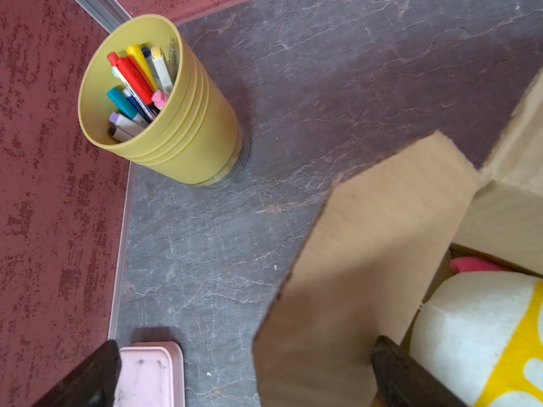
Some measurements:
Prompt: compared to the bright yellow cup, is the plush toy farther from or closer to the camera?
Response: closer

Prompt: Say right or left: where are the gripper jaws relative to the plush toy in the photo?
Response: left

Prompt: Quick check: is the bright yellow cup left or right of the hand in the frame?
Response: left

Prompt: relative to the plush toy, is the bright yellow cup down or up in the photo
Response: up

